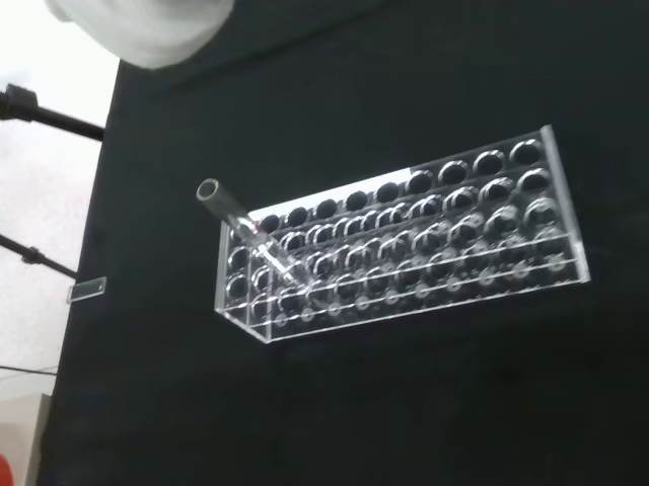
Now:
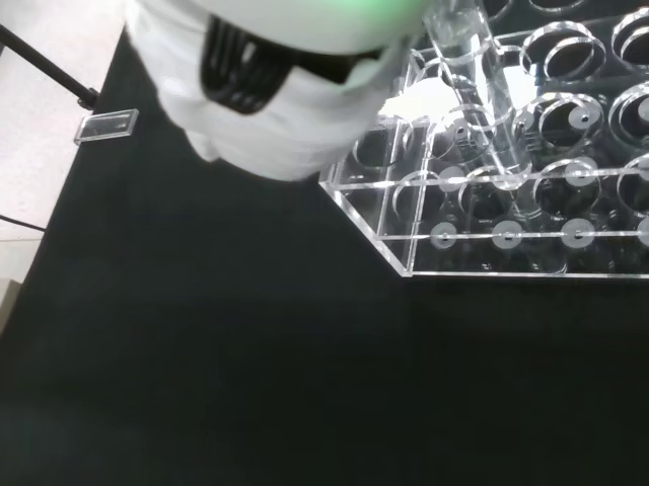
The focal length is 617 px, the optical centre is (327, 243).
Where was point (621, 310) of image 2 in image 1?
[354, 339]
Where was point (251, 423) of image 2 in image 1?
[203, 432]
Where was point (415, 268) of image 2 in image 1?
[271, 338]
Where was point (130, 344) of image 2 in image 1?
[129, 411]
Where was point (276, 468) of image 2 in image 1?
[218, 448]
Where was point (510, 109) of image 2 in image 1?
[290, 264]
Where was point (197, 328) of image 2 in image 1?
[166, 393]
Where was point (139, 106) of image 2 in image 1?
[106, 274]
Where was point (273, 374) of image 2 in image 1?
[210, 405]
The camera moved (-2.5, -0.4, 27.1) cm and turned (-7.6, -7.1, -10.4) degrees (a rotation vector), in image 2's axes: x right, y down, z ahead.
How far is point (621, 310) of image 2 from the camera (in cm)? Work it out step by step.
Same point in image 1: (354, 339)
Lens distortion: small
With the camera's turn undone = (354, 339) rotated by (7.6, 7.1, 10.4) degrees = (420, 268)
Shift in x = 420 − 621 = -201 px
Pixels from centre = 420 − 327 = 93 px
Depth = (focal length × move right − pixels from centre × move ahead) / shift = (617 × (-2.5) − 93 × 27.1) / (-201) = (-1542.5 − 2520.3) / (-201) = -4062.8 / (-201) = 20.2 cm
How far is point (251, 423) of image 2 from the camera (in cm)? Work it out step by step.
Same point in image 1: (203, 432)
Lens distortion: small
With the camera's turn undone = (203, 432) rotated by (7.6, 7.1, 10.4) degrees = (260, 326)
Shift in y = 326 − 423 = -97 px
Pixels from centre = 326 − 243 = 83 px
Depth = (focal length × move down − pixels from centre × move ahead) / shift = (617 × (-0.4) − 83 × 27.1) / (-97) = (-246.8 − 2249.3) / (-97) = -2496.1 / (-97) = 25.7 cm
